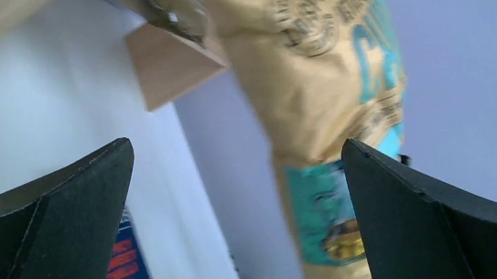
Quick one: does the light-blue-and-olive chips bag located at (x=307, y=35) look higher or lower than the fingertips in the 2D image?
higher
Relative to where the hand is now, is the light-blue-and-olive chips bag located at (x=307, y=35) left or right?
right
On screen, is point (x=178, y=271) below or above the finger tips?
below
